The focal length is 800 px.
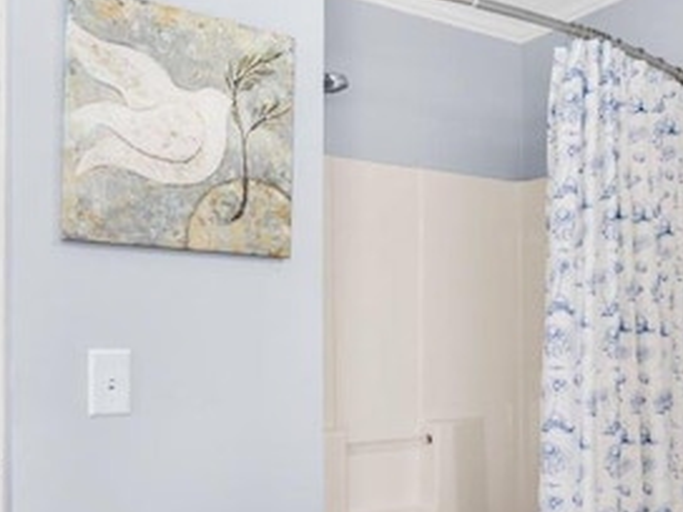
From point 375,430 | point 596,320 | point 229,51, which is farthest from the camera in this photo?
point 375,430

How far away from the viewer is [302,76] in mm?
1730

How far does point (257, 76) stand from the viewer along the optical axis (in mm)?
1638

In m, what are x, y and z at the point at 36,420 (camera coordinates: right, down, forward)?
(-0.53, 0.29, 1.34)

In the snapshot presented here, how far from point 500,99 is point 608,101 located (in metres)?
0.90

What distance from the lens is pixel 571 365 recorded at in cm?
209

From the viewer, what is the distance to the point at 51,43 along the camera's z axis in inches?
56.9

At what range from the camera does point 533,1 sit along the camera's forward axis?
9.88ft

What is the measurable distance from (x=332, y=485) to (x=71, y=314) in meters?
1.29

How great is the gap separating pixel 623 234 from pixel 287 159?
3.44ft

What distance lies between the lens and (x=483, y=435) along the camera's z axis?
2.81m

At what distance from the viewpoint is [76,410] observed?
4.53 ft

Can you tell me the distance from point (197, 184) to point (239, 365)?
0.36m

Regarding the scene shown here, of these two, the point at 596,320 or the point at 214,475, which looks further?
the point at 596,320

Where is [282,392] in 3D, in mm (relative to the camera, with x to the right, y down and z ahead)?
(-124, 286, 1617)

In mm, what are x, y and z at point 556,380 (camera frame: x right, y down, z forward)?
(563, 334, 2096)

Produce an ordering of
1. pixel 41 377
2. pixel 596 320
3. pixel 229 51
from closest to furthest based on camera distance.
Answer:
pixel 41 377 < pixel 229 51 < pixel 596 320

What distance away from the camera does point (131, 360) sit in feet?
4.75

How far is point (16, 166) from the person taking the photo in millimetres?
1396

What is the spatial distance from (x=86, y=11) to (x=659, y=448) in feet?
5.91

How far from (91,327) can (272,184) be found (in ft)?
1.53

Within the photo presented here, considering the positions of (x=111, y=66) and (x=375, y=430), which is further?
(x=375, y=430)
